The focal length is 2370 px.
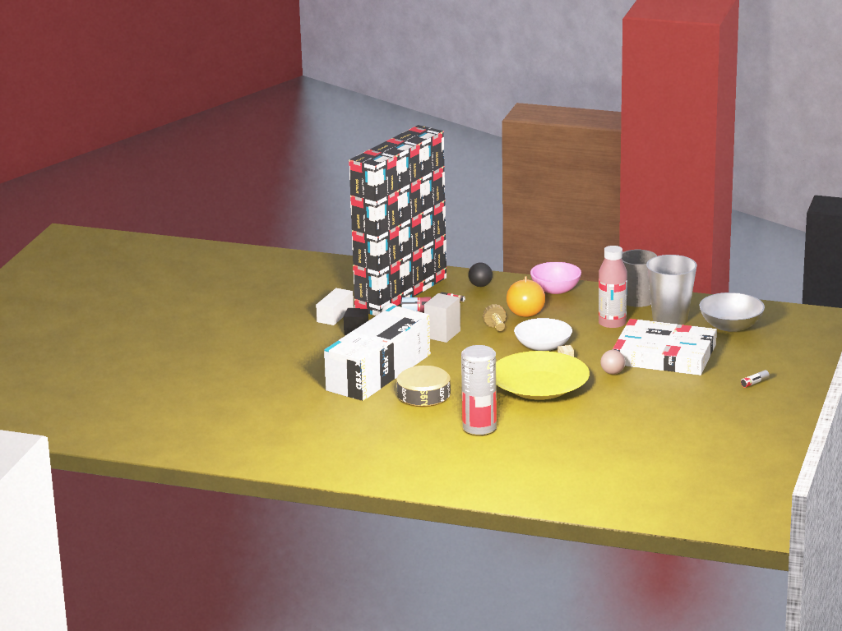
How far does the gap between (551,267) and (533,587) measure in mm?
1070

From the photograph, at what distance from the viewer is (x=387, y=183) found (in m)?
3.965

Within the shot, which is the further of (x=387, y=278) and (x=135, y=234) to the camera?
(x=135, y=234)

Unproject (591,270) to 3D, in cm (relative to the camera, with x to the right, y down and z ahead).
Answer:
(43.3, -11.4, 601.1)

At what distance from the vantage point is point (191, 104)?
761.4cm

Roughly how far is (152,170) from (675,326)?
354.0 centimetres

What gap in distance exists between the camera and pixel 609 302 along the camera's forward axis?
3.965 m

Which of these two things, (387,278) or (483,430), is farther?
(387,278)

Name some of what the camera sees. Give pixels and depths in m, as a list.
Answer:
- bowl [543, 333]: 3.954 m

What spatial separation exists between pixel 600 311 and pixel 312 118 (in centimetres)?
370.0

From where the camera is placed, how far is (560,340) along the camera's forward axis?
388.3cm

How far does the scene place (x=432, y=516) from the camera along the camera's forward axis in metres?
3.468

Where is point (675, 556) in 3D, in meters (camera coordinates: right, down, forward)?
(0.548, 0.520, 5.096)

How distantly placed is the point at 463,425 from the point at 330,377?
25.5 cm

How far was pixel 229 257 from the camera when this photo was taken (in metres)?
4.286

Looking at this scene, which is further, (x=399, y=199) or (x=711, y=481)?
(x=399, y=199)

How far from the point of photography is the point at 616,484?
3.502m

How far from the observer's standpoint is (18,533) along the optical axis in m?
2.978
